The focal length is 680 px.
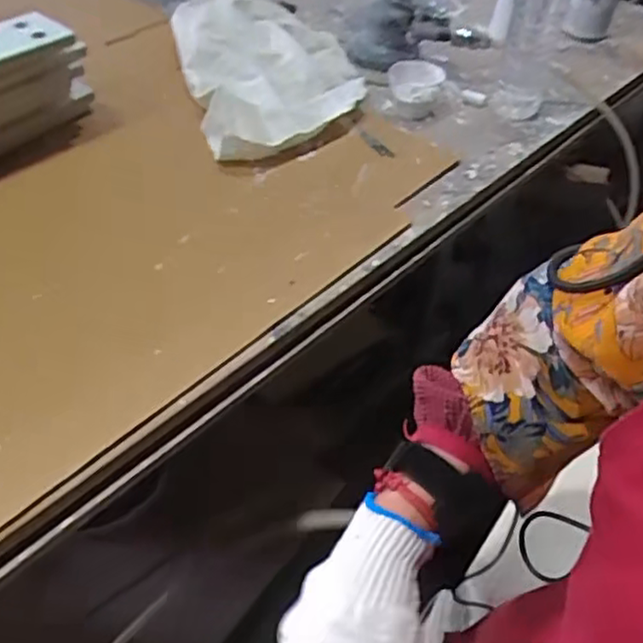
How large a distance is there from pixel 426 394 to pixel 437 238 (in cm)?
33.0

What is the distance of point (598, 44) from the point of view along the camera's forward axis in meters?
1.016

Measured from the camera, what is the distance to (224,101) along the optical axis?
766 millimetres

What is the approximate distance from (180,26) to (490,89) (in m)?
0.418

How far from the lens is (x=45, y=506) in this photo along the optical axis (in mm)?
467

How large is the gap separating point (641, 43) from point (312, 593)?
95.7cm

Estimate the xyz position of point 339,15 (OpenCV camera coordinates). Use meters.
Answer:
(0.029, -0.501, 1.117)

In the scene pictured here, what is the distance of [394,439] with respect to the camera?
1.388 m

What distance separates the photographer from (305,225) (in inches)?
26.48

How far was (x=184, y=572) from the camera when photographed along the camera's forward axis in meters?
0.822

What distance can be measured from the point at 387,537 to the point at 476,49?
727 mm

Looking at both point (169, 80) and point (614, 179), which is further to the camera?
point (614, 179)

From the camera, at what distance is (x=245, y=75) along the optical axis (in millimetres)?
858

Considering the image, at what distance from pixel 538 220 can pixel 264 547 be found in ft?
2.920

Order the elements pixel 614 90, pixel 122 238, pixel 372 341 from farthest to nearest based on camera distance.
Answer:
pixel 372 341 > pixel 614 90 > pixel 122 238

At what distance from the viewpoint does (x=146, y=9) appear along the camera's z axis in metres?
0.949

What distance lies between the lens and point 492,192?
0.767 metres

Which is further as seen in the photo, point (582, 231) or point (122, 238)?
point (582, 231)

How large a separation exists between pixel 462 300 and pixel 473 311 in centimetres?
5.6

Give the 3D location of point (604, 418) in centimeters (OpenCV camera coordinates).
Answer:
(15.7, 5.4, 38.2)

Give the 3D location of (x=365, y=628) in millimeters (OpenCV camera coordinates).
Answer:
(23, 160, 356)

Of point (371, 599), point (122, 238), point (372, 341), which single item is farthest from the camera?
point (372, 341)
